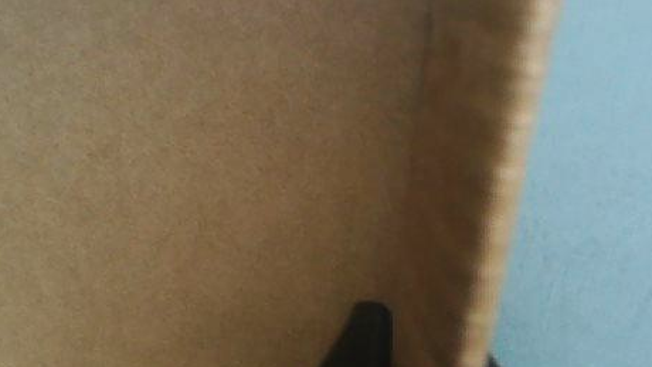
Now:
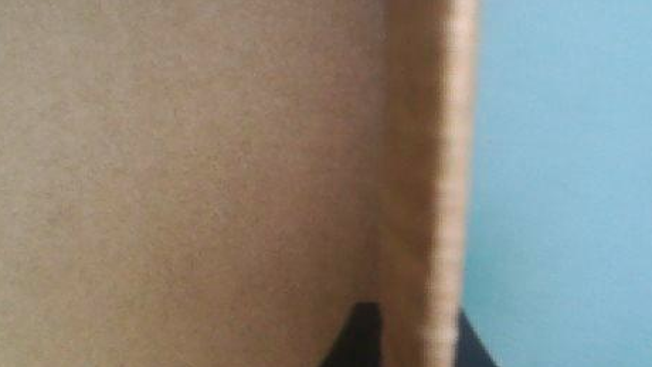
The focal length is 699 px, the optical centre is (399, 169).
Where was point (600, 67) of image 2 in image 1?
out of view
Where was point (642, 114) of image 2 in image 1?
out of view
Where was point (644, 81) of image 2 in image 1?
out of view
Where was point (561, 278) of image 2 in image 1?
out of view
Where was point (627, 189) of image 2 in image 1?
out of view
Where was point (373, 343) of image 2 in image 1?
on the gripper
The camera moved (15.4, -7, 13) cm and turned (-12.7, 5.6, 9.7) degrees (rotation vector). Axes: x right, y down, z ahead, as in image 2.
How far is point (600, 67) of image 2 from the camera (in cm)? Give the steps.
Same point in image 1: out of view, so can't triangulate
Depth by eye ≈ 23.2 cm
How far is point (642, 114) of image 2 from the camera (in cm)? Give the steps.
Same point in image 1: out of view, so can't triangulate
Depth by eye ≈ 23.2 cm
